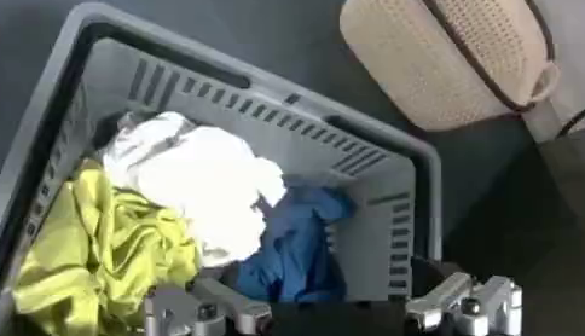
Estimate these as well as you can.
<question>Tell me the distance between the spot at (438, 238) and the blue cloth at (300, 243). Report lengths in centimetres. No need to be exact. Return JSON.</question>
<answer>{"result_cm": 18}</answer>
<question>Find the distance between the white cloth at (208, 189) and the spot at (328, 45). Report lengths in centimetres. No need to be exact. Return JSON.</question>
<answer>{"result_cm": 46}</answer>
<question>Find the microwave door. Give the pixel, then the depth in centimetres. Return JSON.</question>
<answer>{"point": null, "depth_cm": null}</answer>
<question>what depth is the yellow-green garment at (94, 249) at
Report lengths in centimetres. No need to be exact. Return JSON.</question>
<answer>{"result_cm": 38}</answer>
